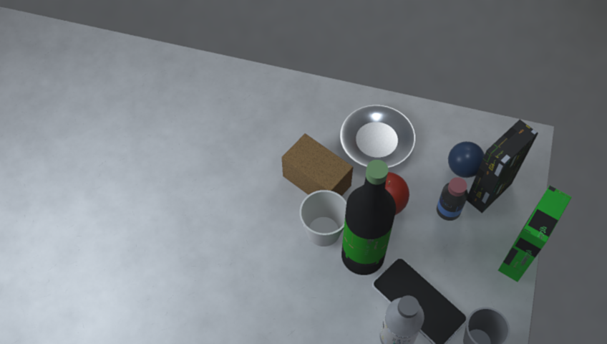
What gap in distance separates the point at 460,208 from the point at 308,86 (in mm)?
399

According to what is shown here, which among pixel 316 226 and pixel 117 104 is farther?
pixel 117 104

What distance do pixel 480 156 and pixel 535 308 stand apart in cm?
96.7

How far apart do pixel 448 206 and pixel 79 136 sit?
0.71m

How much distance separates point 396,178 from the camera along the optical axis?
3.998 ft

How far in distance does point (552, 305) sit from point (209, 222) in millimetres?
1232

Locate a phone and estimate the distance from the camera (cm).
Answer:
[428, 296], 117.6 cm

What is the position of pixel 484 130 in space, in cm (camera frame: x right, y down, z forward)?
(34.9, -8.1, 134.8)

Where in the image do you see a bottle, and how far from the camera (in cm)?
(368, 222), 103.4 cm

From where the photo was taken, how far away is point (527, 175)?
1.30m

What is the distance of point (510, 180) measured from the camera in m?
1.25

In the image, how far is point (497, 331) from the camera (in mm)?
1112

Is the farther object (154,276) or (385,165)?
(154,276)

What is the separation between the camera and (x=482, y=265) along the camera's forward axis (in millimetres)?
1211

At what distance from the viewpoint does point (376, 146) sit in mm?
1327

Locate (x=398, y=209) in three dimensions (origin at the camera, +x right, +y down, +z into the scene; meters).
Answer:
(0.165, 0.065, 1.215)

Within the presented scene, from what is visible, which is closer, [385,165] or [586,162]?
[385,165]

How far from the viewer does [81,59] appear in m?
1.44

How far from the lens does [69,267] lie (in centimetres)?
121.5
